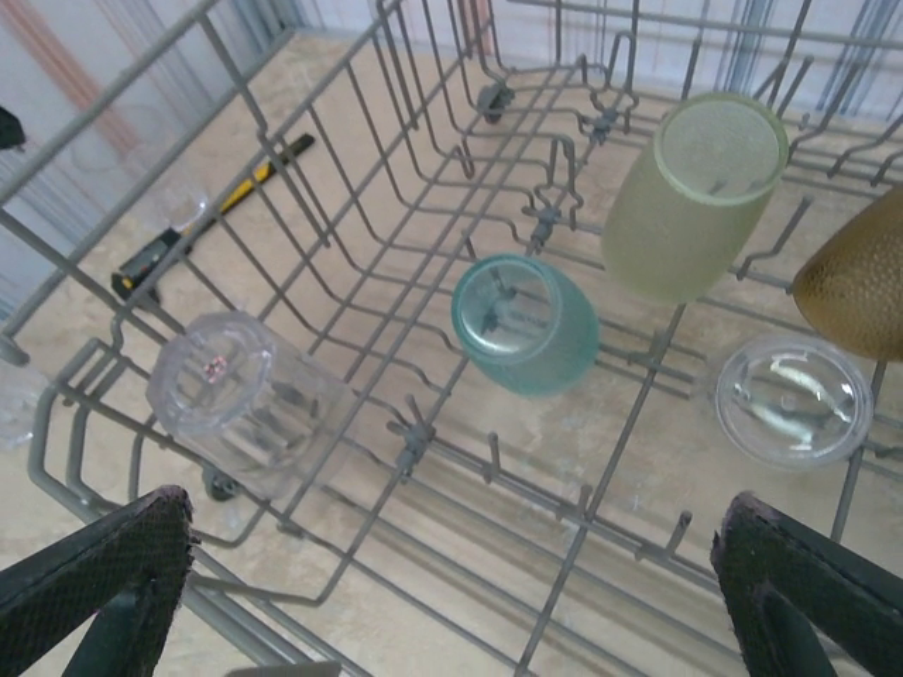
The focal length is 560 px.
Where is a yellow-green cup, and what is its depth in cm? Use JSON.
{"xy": [694, 191], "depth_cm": 26.5}
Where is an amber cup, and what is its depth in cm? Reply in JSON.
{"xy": [861, 275], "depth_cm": 27.0}
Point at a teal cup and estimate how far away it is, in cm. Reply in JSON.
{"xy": [525, 322], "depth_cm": 26.1}
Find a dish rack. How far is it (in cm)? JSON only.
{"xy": [411, 452], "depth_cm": 33.5}
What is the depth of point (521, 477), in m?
0.322
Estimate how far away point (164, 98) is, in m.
0.636
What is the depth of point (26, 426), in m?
0.440
